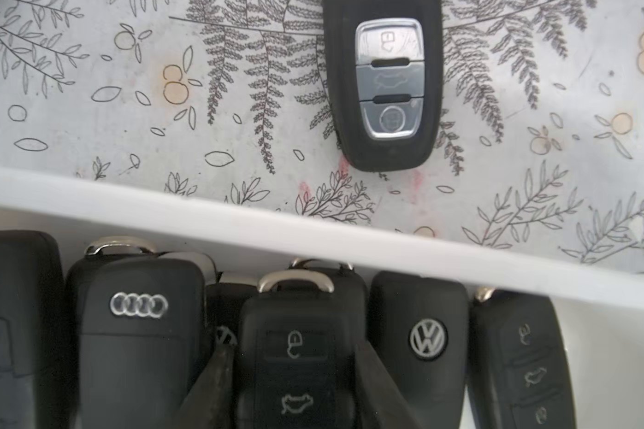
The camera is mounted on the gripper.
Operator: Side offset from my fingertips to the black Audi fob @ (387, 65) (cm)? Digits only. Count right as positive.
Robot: 3.2
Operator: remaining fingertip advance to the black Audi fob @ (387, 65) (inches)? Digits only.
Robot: 1.7
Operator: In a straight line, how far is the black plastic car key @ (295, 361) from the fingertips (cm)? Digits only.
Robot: 1.7
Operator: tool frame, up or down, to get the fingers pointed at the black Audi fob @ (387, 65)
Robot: up
